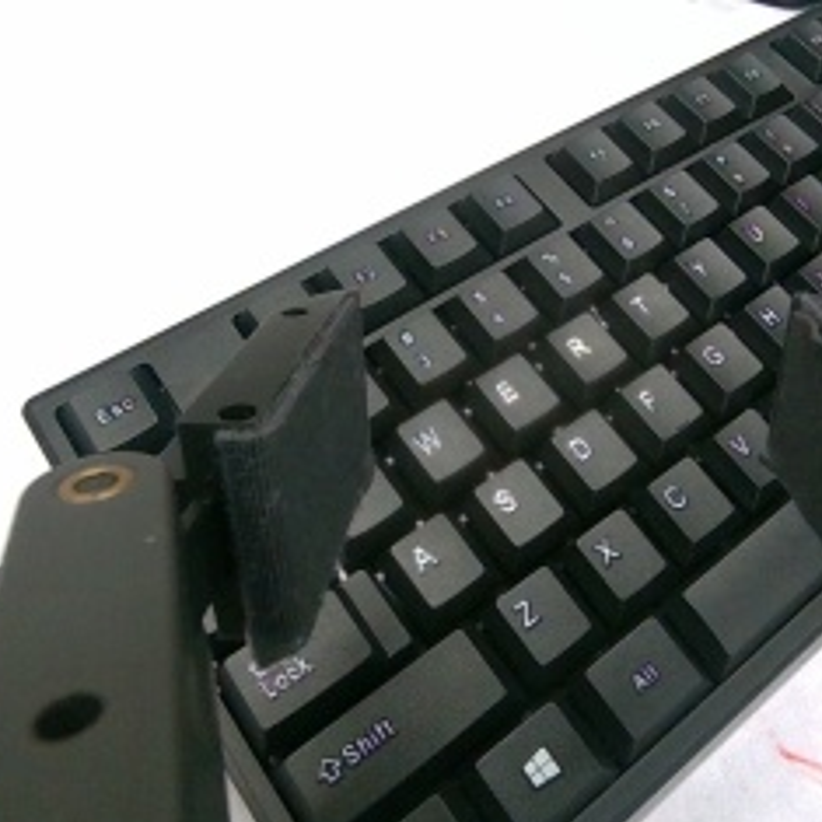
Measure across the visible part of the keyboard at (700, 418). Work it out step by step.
Real size ~ 13.3 cm
Edge pixels: (557, 137), (813, 638)
Size in pixels = sqrt((813 - 557)**2 + (638 - 137)**2) = 563 px
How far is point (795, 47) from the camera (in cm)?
22.2
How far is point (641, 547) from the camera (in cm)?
14.5
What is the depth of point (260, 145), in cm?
21.0
